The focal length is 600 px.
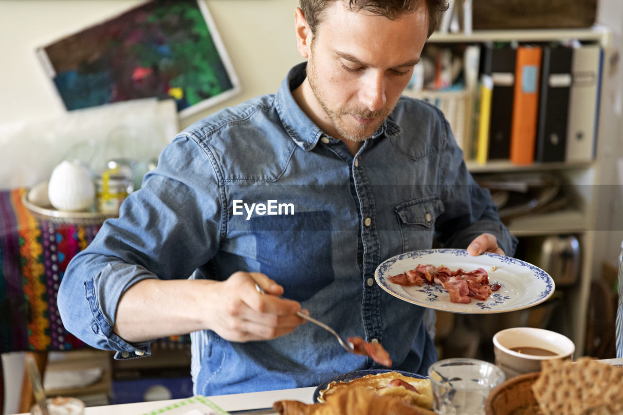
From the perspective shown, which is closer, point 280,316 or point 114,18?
point 280,316

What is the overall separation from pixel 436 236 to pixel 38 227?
1.16 metres

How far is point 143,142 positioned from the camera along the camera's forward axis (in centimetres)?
215

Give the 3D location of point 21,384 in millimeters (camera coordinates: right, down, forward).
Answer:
(-929, 568, 1926)

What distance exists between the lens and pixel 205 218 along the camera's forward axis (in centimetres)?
99

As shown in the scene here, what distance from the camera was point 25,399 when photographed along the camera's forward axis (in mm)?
1840

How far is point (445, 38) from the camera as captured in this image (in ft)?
6.88

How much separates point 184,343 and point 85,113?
2.89 ft

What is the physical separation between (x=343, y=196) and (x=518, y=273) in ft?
1.06

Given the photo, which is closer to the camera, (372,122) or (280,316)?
(280,316)

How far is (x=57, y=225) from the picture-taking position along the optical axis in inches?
69.9

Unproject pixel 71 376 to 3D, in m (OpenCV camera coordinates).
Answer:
(-0.88, 0.62, 2.20)

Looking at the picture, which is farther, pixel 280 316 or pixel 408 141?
pixel 408 141

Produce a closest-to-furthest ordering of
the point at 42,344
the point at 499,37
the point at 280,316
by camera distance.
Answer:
the point at 280,316 → the point at 42,344 → the point at 499,37

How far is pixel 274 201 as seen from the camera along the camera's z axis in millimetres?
1030

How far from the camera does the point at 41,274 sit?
1762 mm

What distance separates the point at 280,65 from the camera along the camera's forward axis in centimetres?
227

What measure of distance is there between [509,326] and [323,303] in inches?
55.5

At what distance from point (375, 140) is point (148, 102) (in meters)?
1.25

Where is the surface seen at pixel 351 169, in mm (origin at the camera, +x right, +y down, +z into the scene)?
(73, -70, 1092)

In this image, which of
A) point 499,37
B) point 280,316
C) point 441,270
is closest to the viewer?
point 280,316

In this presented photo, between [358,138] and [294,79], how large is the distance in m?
0.22

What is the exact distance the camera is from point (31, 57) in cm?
205
